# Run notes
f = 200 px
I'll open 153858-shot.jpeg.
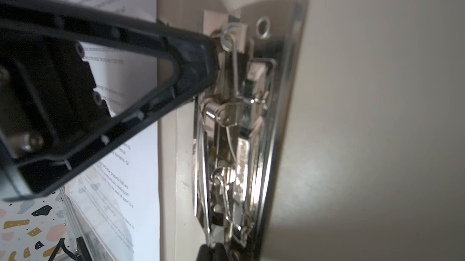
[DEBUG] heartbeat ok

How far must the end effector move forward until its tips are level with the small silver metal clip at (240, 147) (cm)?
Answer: 0.5 centimeters.
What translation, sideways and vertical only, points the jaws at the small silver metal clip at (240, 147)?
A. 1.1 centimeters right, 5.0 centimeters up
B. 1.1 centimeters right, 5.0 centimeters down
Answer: A
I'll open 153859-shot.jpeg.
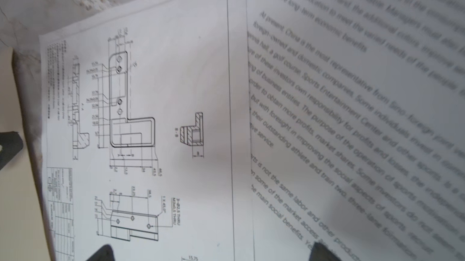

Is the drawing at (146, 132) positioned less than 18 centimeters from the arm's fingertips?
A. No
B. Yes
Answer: B
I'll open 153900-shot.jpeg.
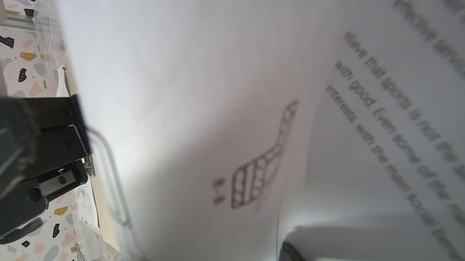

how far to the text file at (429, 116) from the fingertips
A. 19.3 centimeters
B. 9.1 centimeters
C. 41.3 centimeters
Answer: B
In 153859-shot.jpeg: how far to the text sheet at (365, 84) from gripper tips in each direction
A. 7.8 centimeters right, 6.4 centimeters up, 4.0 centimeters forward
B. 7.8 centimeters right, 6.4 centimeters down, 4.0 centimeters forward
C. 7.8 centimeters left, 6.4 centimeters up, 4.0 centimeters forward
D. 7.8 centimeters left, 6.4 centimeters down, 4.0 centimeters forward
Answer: A
